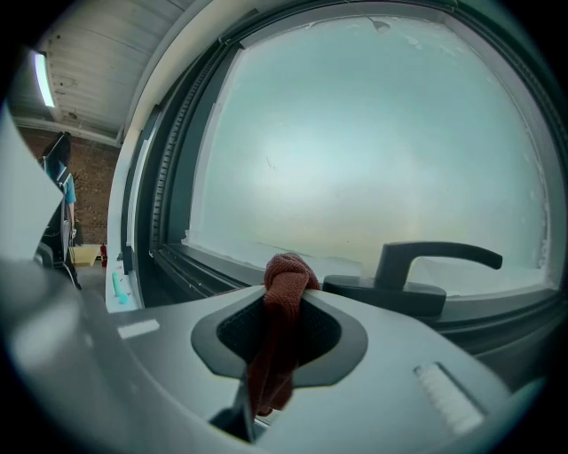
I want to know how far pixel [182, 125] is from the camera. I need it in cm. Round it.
About 23 cm.
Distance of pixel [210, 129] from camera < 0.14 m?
No.
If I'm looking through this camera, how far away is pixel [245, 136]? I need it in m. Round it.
About 0.22 m.
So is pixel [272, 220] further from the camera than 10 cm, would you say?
Yes.
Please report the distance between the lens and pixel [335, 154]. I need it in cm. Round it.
About 15 cm.
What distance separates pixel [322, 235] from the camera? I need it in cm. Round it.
About 15 cm.
